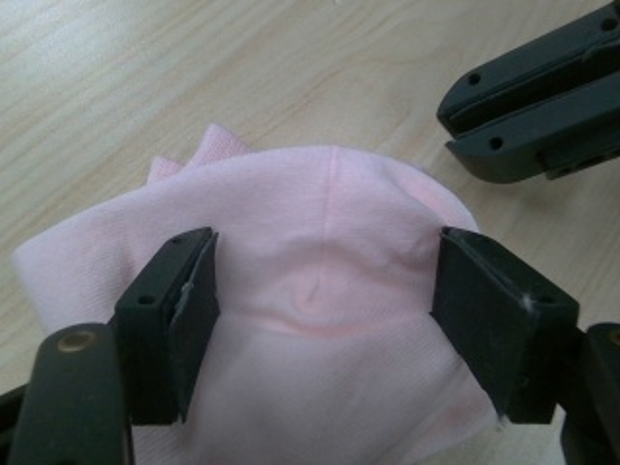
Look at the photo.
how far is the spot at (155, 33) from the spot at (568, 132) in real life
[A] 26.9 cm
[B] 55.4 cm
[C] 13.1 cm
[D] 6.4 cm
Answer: C
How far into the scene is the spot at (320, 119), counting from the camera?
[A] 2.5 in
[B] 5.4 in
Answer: B
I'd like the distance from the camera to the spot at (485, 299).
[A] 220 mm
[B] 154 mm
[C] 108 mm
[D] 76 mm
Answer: D
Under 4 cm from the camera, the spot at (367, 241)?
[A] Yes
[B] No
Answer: B
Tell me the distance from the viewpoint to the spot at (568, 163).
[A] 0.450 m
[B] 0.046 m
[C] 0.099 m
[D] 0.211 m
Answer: C
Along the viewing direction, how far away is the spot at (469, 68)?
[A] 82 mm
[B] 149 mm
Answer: B
